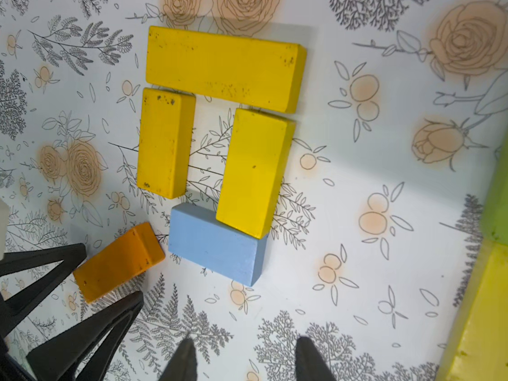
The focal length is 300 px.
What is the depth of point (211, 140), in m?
0.185
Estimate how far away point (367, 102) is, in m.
0.143
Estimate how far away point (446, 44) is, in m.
0.127
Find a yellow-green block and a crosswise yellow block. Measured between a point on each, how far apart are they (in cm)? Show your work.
Yellow-green block: at (262, 132), depth ≈ 15.4 cm
Crosswise yellow block: at (244, 70), depth ≈ 15.2 cm
Difference across the image ≈ 3.0 cm
Depth difference = 15.4 - 15.2 = 0.2 cm
Total distance = √(difference across the image² + depth difference²) = √(3.0² + 0.2²) = 3.0 cm
